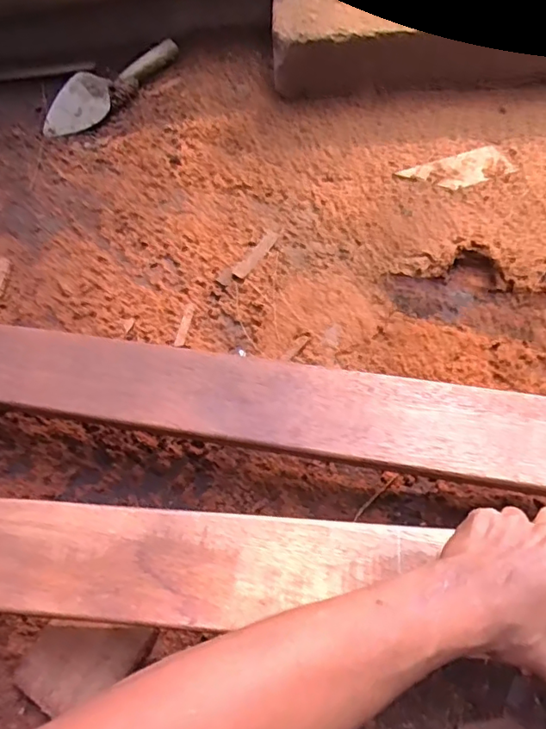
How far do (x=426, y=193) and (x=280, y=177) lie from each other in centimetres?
20.0

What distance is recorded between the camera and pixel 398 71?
812 mm

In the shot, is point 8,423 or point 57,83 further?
point 57,83

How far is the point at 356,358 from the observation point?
24.42 inches

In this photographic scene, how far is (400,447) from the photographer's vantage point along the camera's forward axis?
48.6cm

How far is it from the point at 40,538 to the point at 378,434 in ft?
0.973

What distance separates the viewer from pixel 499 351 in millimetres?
608

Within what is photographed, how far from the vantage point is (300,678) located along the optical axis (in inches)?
11.05

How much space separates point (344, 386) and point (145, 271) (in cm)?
33.8

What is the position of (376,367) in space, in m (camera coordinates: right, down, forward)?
(0.114, 0.003, 0.612)

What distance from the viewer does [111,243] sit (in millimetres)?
747

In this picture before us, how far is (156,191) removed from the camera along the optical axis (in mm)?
787

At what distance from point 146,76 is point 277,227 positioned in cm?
38.5

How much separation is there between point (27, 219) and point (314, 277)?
418 mm

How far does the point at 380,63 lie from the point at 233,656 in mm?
801

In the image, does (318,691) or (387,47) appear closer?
(318,691)

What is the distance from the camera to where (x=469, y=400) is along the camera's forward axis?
50.0cm

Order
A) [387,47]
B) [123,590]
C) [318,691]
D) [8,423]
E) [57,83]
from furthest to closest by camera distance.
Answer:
[57,83], [387,47], [8,423], [123,590], [318,691]

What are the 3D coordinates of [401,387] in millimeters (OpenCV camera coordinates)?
(119, 21, 514)

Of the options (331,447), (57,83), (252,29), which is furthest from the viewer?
(252,29)

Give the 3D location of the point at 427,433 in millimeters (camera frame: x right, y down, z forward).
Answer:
(137, 60, 490)

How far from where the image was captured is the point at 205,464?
581mm
